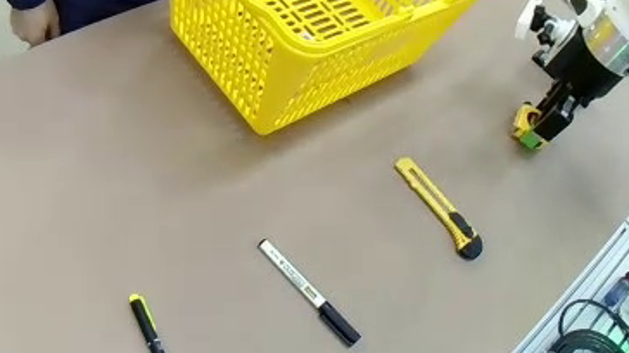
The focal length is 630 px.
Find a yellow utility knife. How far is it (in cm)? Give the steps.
Location: (467, 241)
Edge pixels: (401, 160), (476, 254)
Apparent size = sqrt((476 - 401)**2 + (254 - 160)**2) = 120 px
Real size ~ 14.2 cm
Distance from the camera = focal length * real size / apparent size = 630 * 14.2 / 120 = 74.5 cm
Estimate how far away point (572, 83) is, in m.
0.730
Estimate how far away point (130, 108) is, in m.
0.635
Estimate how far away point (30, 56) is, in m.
0.612
